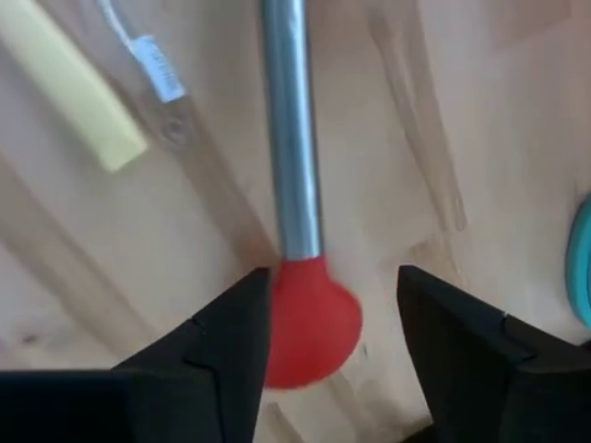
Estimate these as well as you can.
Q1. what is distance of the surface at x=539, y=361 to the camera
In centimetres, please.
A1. 6.0 centimetres.

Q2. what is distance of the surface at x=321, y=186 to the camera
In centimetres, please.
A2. 19.0 centimetres.

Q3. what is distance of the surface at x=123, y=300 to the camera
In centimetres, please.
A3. 19.1 centimetres.

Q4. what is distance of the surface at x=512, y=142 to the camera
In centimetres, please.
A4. 20.3 centimetres.

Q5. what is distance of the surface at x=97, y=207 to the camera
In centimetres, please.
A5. 17.2 centimetres.

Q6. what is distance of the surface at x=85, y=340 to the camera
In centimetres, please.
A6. 19.5 centimetres.

